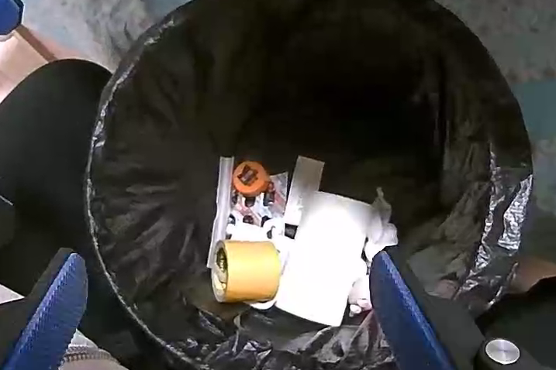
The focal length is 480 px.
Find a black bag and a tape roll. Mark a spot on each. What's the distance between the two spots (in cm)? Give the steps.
Black bag: at (338, 66), depth ≈ 29.9 cm
Tape roll: at (243, 272), depth ≈ 31.3 cm
Offset across the image ≈ 14.9 cm
Depth offset = 31.3 − 29.9 = 1.4 cm
Straight-line distance = √(offset across the image² + depth offset²) = √(14.9² + 1.4²) = 15.0 cm
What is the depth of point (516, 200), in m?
0.191
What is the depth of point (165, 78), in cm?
28.8
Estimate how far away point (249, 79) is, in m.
0.332
